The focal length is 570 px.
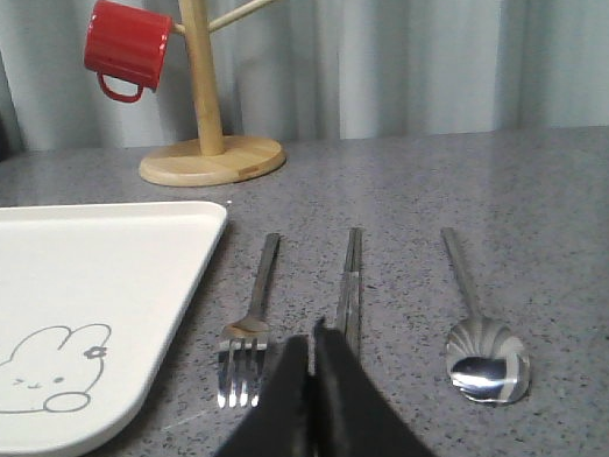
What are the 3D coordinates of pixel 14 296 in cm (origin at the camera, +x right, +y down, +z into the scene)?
(-17.9, 4.2, 35.8)

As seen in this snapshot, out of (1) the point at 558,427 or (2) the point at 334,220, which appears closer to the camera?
(1) the point at 558,427

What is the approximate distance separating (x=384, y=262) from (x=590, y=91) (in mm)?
409

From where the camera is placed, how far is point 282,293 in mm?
345

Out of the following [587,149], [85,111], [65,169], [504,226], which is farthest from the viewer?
[85,111]

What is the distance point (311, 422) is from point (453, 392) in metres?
0.186

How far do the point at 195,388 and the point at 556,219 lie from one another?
0.289 m

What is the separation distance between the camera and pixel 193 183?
0.538 metres

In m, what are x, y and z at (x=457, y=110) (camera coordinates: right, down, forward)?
(0.174, -0.135, 0.654)

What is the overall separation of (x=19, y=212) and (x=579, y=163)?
0.490m

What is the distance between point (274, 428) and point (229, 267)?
0.306m

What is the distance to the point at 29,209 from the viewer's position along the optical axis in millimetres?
470

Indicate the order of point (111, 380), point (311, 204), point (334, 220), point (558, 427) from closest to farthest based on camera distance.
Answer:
point (558, 427) < point (111, 380) < point (334, 220) < point (311, 204)

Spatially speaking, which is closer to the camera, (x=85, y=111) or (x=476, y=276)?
(x=476, y=276)

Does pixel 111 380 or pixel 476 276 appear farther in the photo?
pixel 476 276

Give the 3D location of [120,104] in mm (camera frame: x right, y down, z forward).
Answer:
(-218, -147, 680)

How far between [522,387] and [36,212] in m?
0.389

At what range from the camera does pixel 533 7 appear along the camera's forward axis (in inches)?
24.03

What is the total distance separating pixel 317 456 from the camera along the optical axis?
0.093m

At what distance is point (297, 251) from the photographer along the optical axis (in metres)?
0.398

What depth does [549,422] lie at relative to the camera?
236 millimetres

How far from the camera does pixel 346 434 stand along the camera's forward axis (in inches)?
3.06

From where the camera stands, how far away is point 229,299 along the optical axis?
34.3 centimetres
